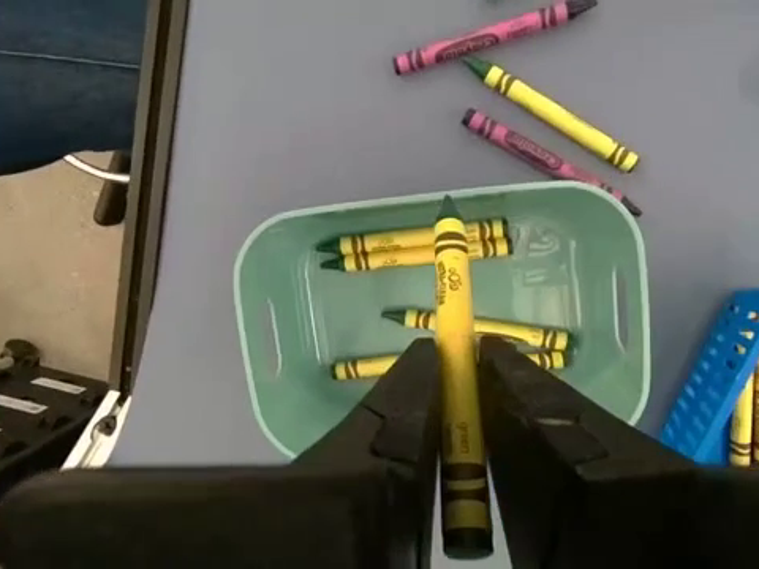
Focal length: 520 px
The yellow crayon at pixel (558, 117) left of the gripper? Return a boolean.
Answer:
False
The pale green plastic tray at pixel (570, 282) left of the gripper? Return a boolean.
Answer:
False
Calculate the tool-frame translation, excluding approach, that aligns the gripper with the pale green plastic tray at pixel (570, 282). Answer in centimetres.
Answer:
You'd move 6.5 cm right and 3.1 cm down.
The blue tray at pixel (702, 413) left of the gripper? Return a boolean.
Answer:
False
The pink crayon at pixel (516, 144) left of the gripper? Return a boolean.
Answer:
False
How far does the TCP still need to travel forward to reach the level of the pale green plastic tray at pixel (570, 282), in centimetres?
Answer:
Something like 13.3 cm.
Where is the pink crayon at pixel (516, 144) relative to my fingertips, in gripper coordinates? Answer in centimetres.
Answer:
It's 3.8 cm right, 3.1 cm up and 14.5 cm forward in the gripper's frame.
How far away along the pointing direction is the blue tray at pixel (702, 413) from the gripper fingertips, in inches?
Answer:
3.2 in more.
